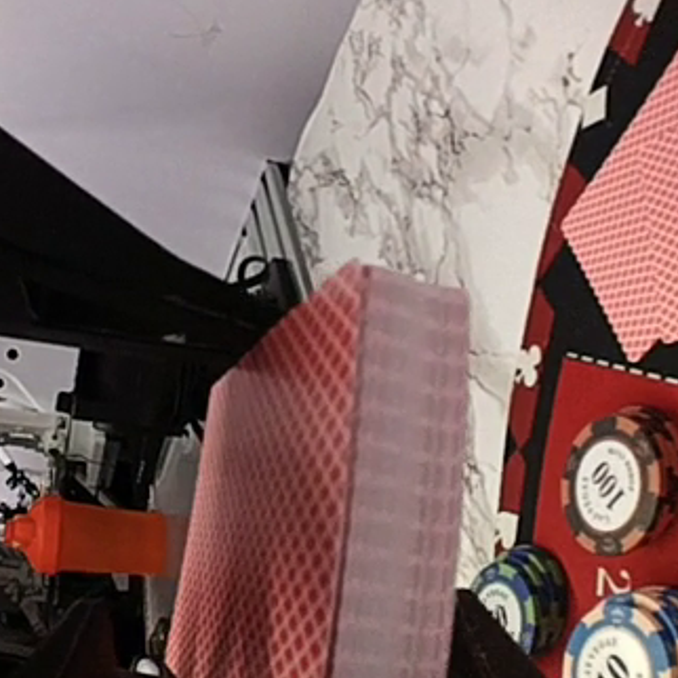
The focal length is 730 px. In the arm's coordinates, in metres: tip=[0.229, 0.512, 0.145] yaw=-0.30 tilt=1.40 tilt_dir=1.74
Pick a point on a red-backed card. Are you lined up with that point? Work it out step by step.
Red-backed card: at (318, 569)
Going straight down, the gripper lands at: (274, 632)
Offset right in the picture ≈ 0.026 m
Offset up in the picture ≈ 0.004 m
Picture right, in the arm's axes = (cos(yaw), sin(yaw)) = (cos(-0.30), sin(-0.30)) = (0.955, -0.296)
Picture up, in the arm's axes = (-sin(yaw), cos(yaw)) = (0.296, 0.955)
Move = offset right * picture right + offset up * picture up = 0.026 * (0.955, -0.296) + 0.004 * (0.296, 0.955) = (0.026, -0.004) m
Goal = tip + move = (0.229, 0.512) + (0.026, -0.004) = (0.255, 0.508) m
Length of the move = sqrt(0.026^2 + (-0.004)^2) = 0.026 m
Lined up (within 0.02 m)? 0.026 >= 0.02, so no
